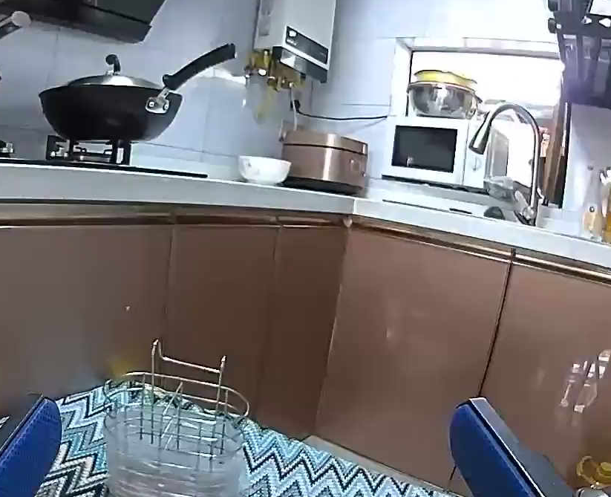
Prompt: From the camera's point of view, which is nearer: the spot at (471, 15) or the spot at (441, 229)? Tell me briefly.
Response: Looks like the spot at (441, 229).

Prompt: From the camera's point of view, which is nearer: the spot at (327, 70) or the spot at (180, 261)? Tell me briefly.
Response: Looks like the spot at (180, 261).

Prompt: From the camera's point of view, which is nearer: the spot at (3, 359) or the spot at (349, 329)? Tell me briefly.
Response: Looks like the spot at (3, 359).

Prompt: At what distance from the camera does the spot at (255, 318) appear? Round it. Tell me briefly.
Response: It's 98 cm away.

